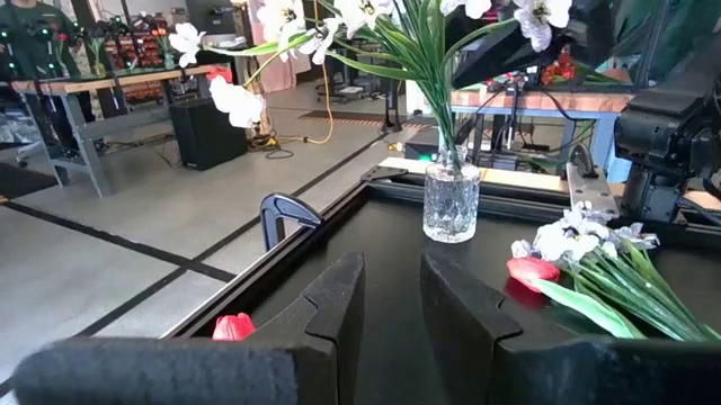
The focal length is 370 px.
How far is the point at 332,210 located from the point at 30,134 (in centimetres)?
370.7

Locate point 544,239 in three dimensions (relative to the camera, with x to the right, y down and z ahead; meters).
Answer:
(0.189, 0.035, 0.378)

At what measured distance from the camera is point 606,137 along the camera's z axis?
1.316 metres

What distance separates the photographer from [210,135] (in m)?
3.249

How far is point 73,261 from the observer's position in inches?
79.09

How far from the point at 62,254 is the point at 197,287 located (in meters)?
0.983

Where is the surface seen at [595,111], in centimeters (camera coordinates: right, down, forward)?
(81.8, -33.0, 127.3)

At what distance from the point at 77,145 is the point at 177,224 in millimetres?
1302

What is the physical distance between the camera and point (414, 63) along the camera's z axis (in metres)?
0.353

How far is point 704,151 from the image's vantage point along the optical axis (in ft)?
1.188

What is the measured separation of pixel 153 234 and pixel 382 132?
2574 millimetres

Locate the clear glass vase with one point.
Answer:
[451, 200]

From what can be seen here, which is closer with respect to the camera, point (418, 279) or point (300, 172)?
point (418, 279)

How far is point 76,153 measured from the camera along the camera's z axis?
9.477 ft

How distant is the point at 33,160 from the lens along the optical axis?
10.289 ft

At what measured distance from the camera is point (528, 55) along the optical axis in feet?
0.964

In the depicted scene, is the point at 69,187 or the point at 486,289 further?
the point at 69,187

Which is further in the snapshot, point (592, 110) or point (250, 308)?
point (592, 110)
